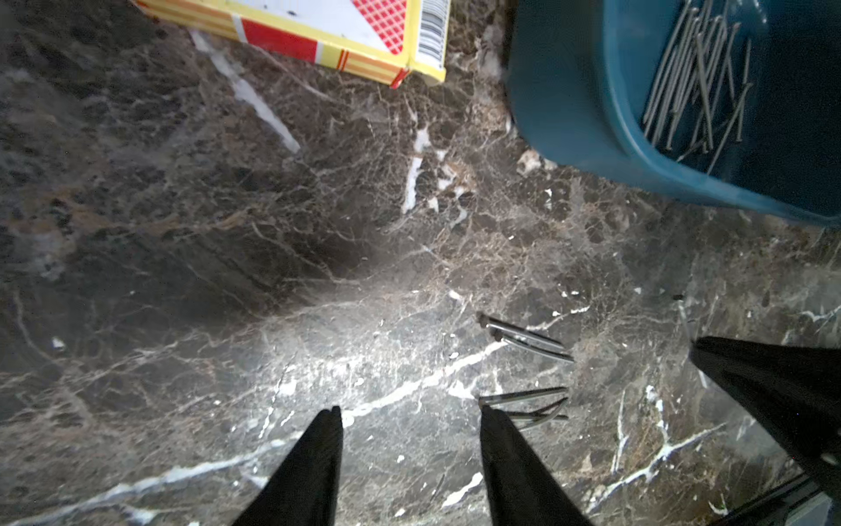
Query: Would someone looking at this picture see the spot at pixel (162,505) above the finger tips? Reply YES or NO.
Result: NO
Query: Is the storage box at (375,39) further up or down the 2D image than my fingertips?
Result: up
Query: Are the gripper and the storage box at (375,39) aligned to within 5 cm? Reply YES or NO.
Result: NO
